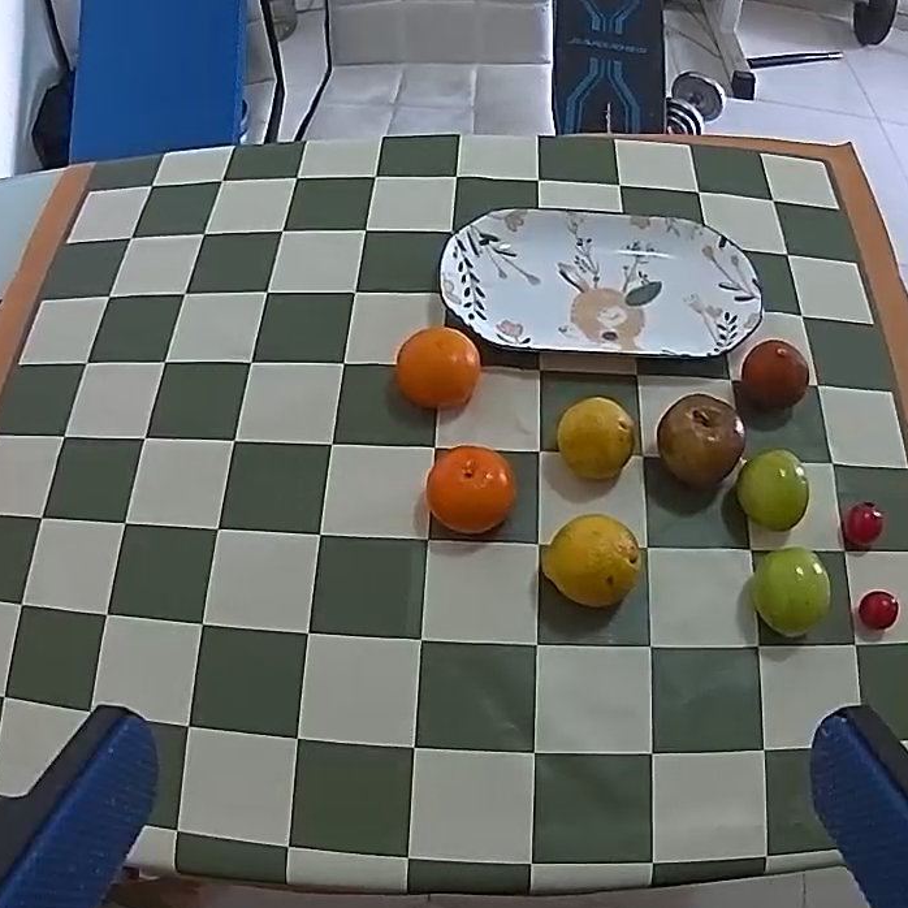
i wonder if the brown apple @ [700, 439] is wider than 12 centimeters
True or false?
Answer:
false
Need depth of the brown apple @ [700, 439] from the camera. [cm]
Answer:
Roughly 53.9 centimeters.
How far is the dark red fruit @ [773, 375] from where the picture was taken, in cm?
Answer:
Looks like 57.3 centimeters.
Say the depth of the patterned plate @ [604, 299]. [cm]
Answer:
Looks like 64.8 centimeters.
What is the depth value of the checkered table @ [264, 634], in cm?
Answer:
It's roughly 52.9 centimeters from the lens.
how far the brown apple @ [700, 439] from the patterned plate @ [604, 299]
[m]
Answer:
About 0.170 meters, straight-line.
